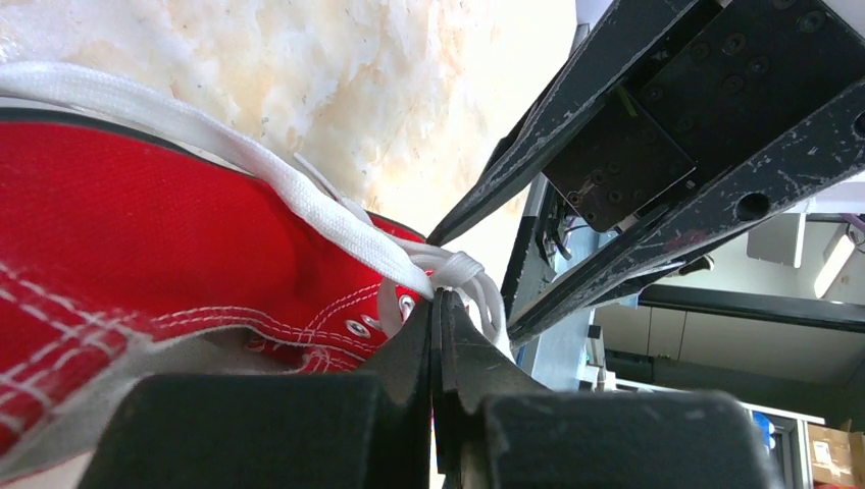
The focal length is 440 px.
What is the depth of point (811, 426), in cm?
273.3
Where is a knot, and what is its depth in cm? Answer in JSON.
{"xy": [458, 270], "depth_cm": 14.2}
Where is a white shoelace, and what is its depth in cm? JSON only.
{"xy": [61, 84], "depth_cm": 9.6}
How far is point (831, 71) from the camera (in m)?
0.126
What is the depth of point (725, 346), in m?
4.118
